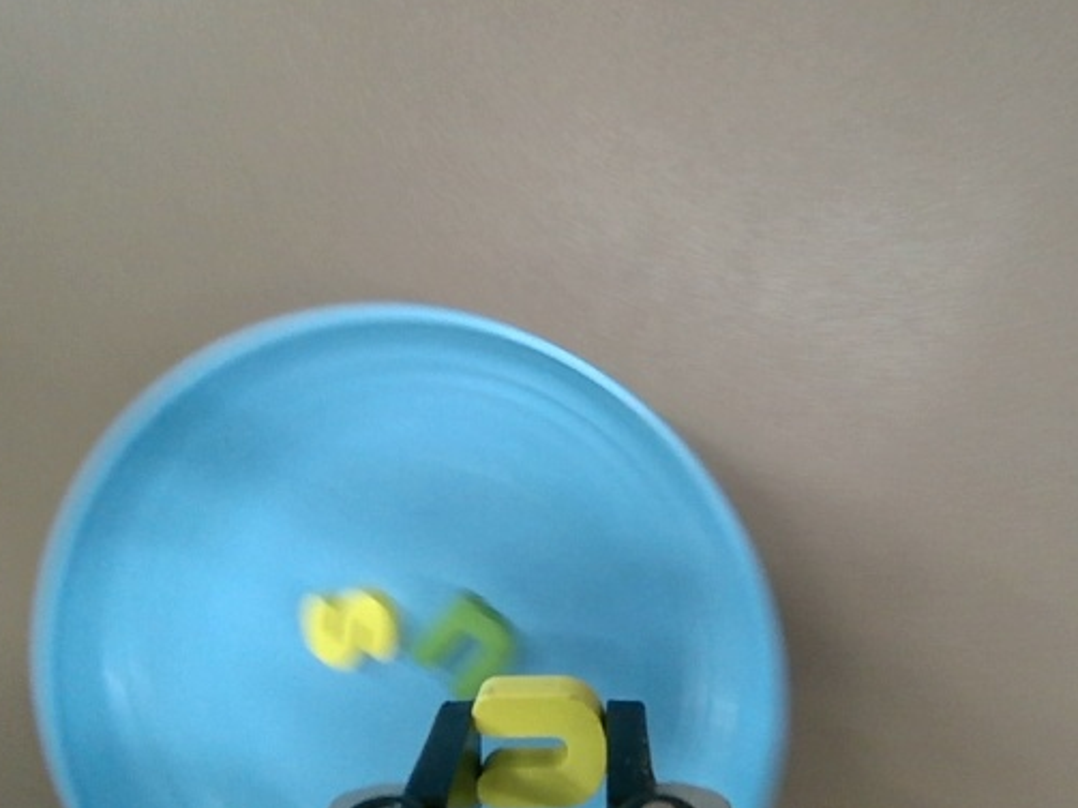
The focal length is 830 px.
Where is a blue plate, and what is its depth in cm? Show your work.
Location: (421, 453)
Edges: (39, 599), (752, 556)
Span in pixels = √((752 - 39)² + (599 - 556)²) = 714 px
Real span ≈ 18.5 cm
Distance from the camera = focal length × real span / span in pixels = 830 × 18.5 / 714 = 21.5 cm
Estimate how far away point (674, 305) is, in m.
0.22
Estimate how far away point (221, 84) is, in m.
0.23
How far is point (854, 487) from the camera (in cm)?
22.2
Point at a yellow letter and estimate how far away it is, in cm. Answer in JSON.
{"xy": [515, 706], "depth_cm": 14.5}
